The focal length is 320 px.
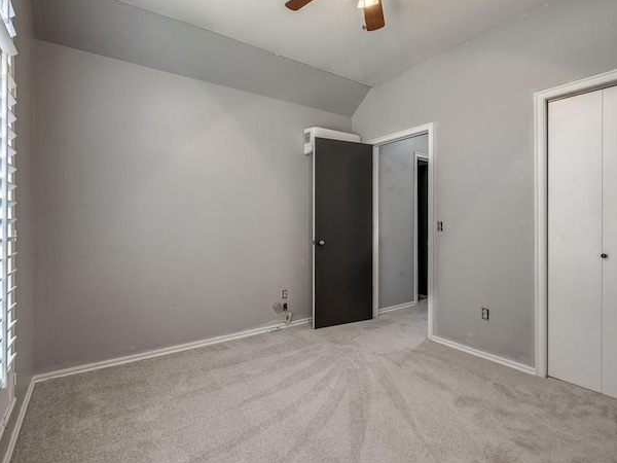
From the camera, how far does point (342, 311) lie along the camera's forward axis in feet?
11.6

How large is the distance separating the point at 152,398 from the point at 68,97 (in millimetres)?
2241

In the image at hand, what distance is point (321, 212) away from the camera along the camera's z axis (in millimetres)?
3394

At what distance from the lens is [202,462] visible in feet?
5.02

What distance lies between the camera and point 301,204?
141 inches

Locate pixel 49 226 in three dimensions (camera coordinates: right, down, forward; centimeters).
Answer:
(-188, -3, 232)

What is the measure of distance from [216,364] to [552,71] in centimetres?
334

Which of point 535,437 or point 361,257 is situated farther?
point 361,257

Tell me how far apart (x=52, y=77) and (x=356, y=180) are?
109 inches

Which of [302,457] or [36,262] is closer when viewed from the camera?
[302,457]

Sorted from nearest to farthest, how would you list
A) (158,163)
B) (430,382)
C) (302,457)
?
(302,457), (430,382), (158,163)

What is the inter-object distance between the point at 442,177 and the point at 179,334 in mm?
2792

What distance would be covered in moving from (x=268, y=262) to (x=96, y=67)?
2.20m

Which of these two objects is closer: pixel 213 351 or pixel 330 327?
pixel 213 351

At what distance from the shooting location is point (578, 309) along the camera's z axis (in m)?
2.20

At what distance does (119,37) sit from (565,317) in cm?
386

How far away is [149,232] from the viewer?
2698 millimetres

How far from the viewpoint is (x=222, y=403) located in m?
2.01

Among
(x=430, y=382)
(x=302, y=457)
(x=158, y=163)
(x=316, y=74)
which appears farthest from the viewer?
(x=316, y=74)

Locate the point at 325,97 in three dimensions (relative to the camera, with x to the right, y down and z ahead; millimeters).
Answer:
(190, -1508, 3549)

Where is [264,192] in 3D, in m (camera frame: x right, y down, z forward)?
(-0.46, -0.40, 3.30)

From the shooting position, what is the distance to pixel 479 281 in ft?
8.86

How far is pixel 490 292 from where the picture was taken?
263 cm
